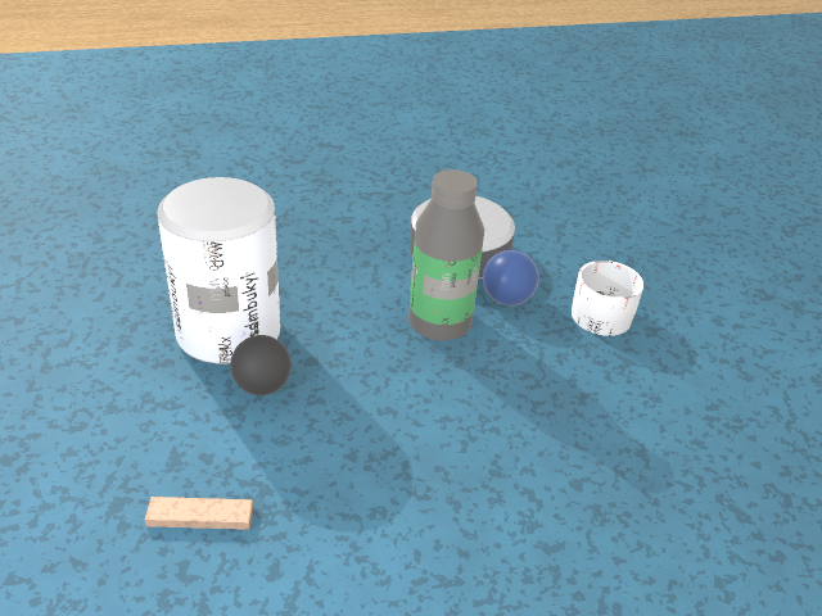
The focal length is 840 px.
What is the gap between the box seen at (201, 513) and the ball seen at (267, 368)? around 8.1 centimetres
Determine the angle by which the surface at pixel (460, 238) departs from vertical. around 25 deg
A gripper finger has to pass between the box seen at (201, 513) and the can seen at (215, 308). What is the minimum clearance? around 11.7 centimetres
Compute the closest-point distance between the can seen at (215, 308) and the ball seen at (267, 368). around 0.6 centimetres
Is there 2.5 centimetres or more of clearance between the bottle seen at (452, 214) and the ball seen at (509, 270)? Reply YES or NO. NO
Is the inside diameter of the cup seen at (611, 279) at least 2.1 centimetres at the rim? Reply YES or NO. YES
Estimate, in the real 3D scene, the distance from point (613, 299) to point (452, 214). around 14.1 centimetres
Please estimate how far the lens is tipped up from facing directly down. around 52 deg
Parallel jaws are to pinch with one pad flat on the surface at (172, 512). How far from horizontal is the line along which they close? around 88 deg
